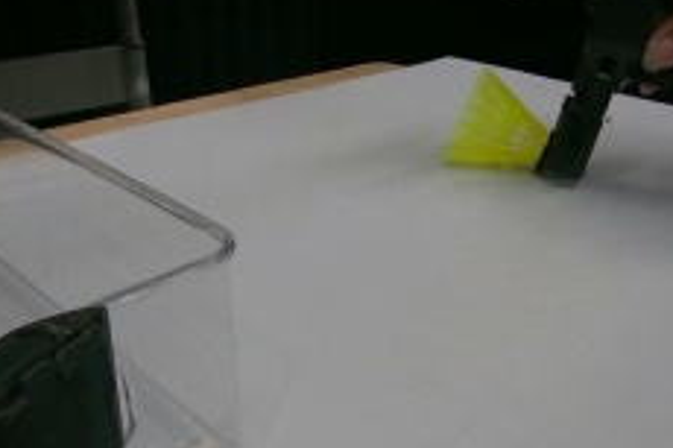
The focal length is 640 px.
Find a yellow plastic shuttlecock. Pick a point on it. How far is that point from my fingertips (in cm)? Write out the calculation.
Where the fingertips would meet: at (425, 352), depth ≈ 11.4 cm
Yellow plastic shuttlecock: at (498, 142), depth ≈ 41.4 cm
Forward = object depth - fingertip depth = 41.4 - 11.4 = 30.0 cm
Right of the fingertips ≈ 7.3 cm
Down from the fingertips ≈ -11.8 cm
Straight-line distance = √(forward² + right² + down²) = √(30.0² + 7.3² + (-11.8)²) = 33.1 cm
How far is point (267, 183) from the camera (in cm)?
38.8
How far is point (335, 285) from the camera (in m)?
0.29
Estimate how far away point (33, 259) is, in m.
0.25
